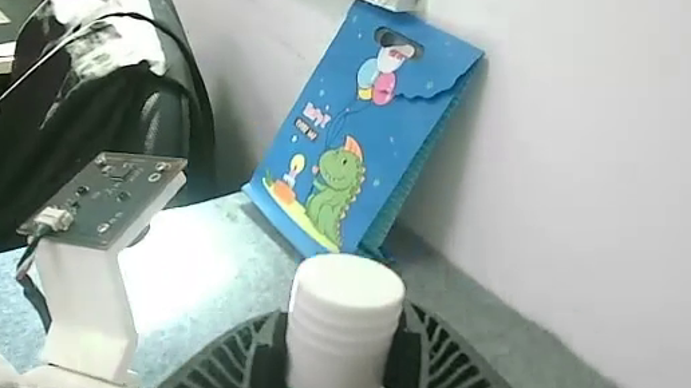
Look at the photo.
Prompt: Please, the length of the blue gift bag, in mm?
Response: 264 millimeters

Prompt: The blue gift bag vs the glue stick, which is nearer the lens?
Response: The glue stick

Prompt: I'd like to know the distance between the glue stick at pixel [344, 299] and the blue gift bag at pixel [359, 137]. Answer in mm.
Response: 497 millimeters

